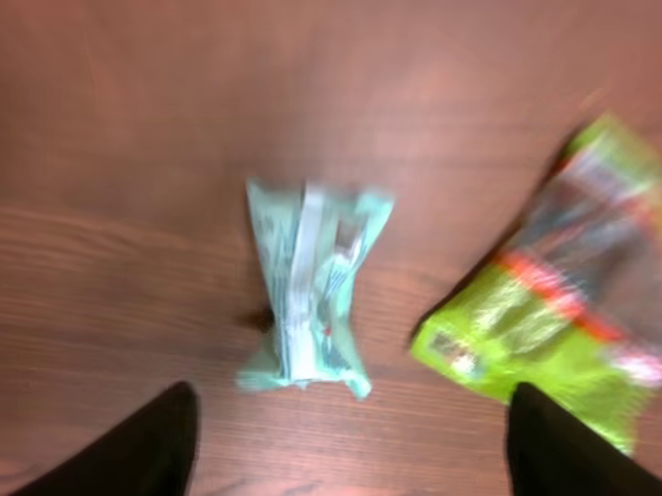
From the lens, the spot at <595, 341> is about 25.7 cm away.
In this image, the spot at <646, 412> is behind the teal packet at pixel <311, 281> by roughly 7.3 cm.
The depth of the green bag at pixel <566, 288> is 27.0 cm.
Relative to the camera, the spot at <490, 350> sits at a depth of 27.9 cm.
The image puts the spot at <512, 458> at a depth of 8.9 cm.
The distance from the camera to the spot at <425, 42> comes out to 27.7 cm.
